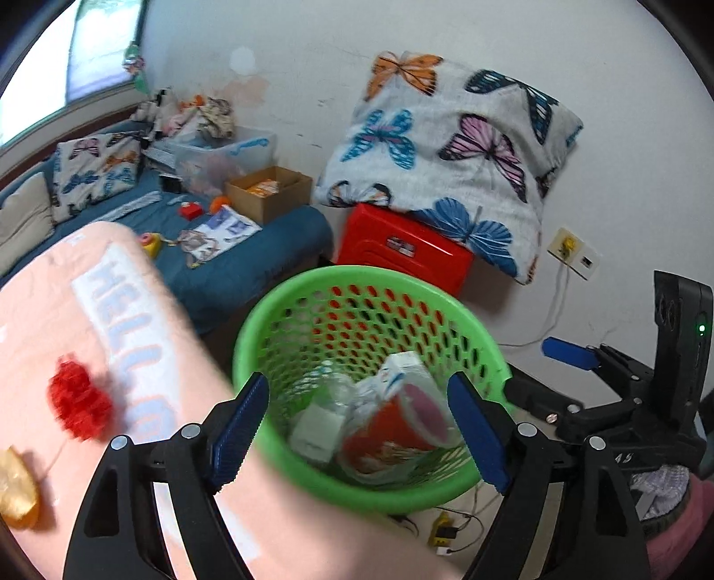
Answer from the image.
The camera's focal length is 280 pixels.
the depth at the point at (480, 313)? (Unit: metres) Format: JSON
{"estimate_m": 0.881}
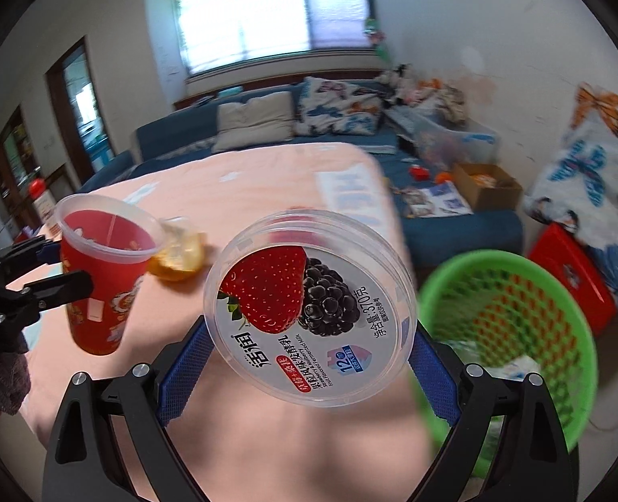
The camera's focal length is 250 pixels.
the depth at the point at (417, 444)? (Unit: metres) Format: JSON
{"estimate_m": 0.124}
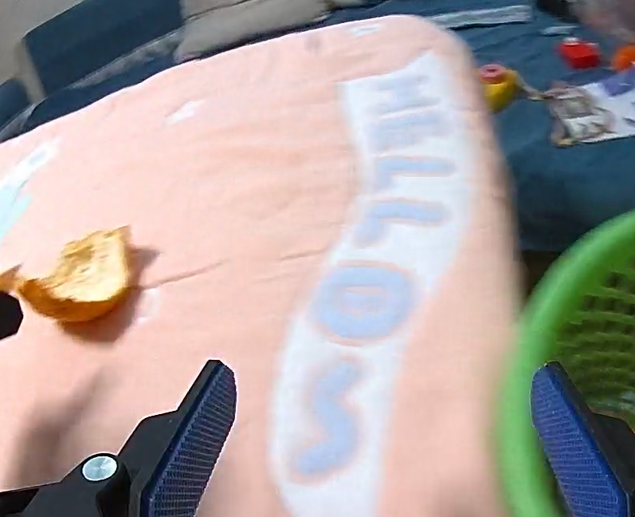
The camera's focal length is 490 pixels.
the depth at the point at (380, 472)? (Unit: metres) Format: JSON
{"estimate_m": 0.187}
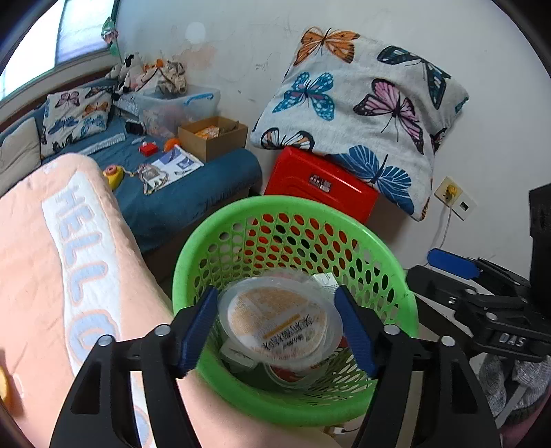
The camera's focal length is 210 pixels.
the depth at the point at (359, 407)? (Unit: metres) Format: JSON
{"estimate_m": 0.119}
